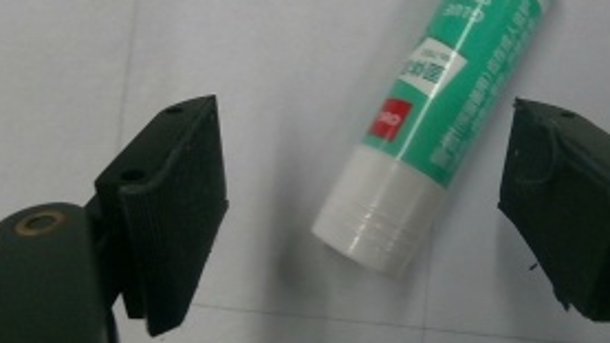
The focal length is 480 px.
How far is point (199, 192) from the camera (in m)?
0.094
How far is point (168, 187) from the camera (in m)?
0.079
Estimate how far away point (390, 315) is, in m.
0.135
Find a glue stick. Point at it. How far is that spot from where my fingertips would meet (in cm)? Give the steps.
Where the fingertips would meet: at (353, 157), depth: about 10.8 cm
Glue stick: at (448, 89), depth: about 11.4 cm
Forward = object depth - fingertip depth = 11.4 - 10.8 = 0.6 cm
Right of the fingertips: about 2.3 cm
Down from the fingertips: about -1.7 cm
Total distance = sqrt(forward^2 + right^2 + down^2) = sqrt(0.6^2 + 2.3^2 + (-1.7)^2) = 2.9 cm
